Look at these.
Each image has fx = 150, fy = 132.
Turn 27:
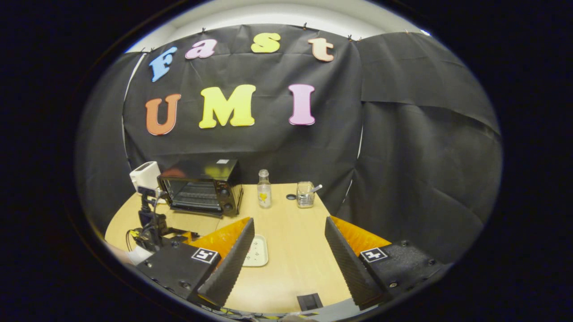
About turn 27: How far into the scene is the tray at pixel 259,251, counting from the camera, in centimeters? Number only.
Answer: 36.2
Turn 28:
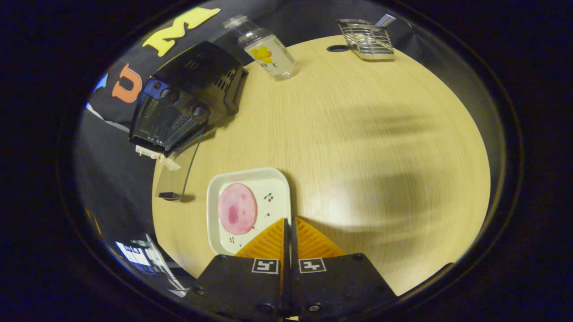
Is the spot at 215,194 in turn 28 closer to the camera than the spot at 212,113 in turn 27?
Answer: yes
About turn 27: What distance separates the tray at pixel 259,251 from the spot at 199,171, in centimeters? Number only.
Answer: 40.9
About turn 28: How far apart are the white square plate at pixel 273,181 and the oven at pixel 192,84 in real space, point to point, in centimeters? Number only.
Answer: 21.4
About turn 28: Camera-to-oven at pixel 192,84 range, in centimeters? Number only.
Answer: 15.4
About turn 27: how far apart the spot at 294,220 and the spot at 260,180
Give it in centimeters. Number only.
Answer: 23.1
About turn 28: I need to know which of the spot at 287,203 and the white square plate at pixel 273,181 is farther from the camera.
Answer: white square plate at pixel 273,181
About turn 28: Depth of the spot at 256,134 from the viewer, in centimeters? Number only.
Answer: 20.7
